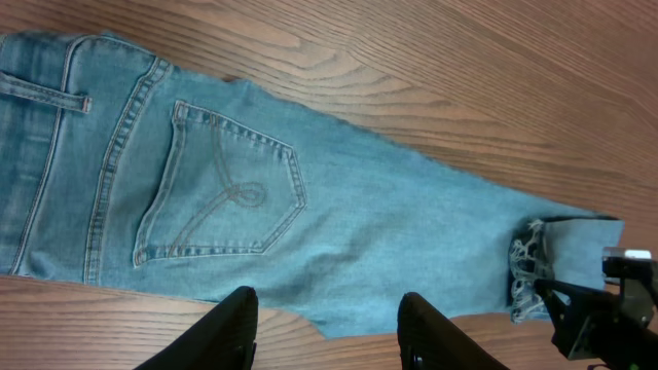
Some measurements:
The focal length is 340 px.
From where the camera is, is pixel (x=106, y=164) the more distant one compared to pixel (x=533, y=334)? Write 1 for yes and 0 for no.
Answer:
0
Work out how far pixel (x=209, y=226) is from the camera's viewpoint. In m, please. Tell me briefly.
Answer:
Pixel (x=209, y=226) sits about 0.307 metres away.
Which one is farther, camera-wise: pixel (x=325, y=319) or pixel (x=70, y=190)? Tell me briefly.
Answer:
Pixel (x=325, y=319).
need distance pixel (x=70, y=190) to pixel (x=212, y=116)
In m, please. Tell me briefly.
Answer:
~0.119 metres
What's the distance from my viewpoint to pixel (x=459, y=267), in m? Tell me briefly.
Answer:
Somewhere near 0.434 metres.
